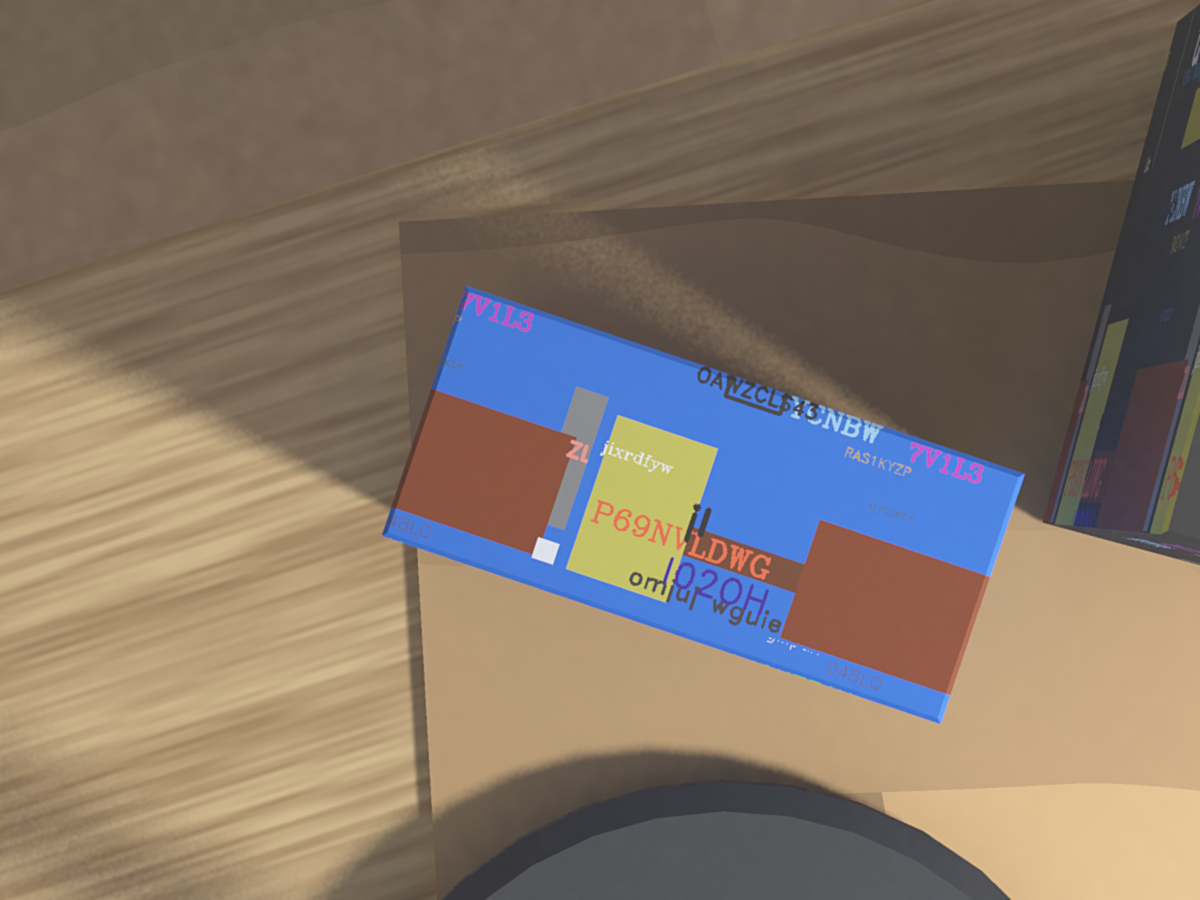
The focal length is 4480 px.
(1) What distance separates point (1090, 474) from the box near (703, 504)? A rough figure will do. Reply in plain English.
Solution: A string stretched from point (1090, 474) to the box near (703, 504) would measure 12 centimeters.
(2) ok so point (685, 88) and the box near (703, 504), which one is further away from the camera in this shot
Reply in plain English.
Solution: Comparing point (685, 88) with the box near (703, 504), the object at greater depth is point (685, 88).
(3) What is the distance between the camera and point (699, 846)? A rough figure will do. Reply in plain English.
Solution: In camera coordinates, point (699, 846) has a depth of 83 centimeters.
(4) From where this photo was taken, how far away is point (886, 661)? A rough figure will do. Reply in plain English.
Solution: By my estimate, point (886, 661) is 69 centimeters from the camera.
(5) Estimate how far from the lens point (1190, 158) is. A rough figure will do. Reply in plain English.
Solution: The range from the camera to point (1190, 158) is 76 centimeters.
